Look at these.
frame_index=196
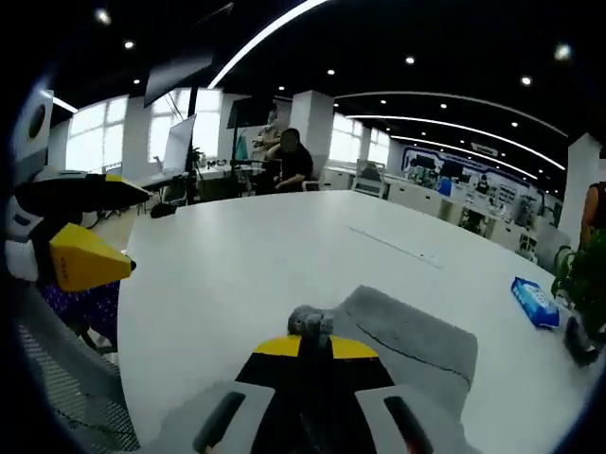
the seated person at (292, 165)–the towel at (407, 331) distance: 2.07 m
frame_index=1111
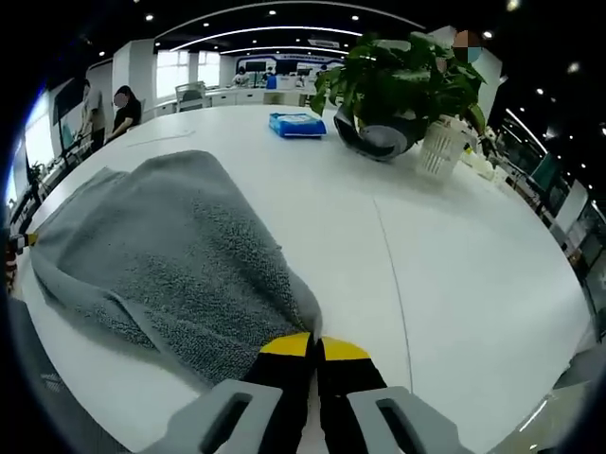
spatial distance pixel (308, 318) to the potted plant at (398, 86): 0.33 m
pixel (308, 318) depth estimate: 0.12 m
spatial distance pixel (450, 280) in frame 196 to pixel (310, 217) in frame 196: 0.44 m
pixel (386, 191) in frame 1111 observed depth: 0.28 m
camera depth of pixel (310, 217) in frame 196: 0.63 m
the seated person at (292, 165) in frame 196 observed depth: 2.01 m
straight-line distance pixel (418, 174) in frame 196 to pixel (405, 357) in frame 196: 5.58 m
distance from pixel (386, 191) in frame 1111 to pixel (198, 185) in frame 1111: 0.25 m
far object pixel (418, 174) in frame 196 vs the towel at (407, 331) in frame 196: pixel (418, 174) in frame 196
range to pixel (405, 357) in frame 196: 0.14 m
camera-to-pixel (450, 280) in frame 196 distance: 0.34 m
